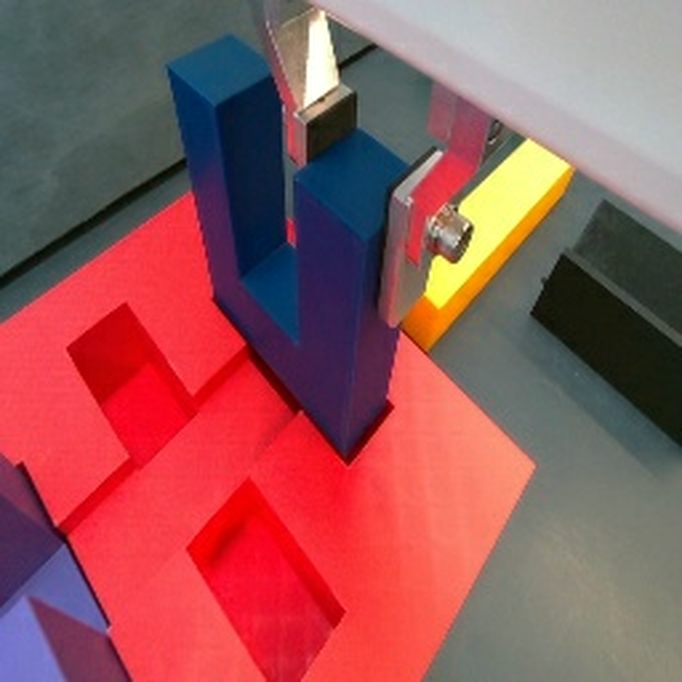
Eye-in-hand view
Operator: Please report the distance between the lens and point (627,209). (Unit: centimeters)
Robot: 36.9 centimeters
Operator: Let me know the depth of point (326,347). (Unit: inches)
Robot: 6.4 inches
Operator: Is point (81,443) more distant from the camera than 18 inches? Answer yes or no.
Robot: no
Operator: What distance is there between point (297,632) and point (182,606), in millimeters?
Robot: 62 millimeters
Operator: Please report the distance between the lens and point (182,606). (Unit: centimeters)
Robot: 16.2 centimeters
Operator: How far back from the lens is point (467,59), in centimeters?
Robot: 7.0 centimeters
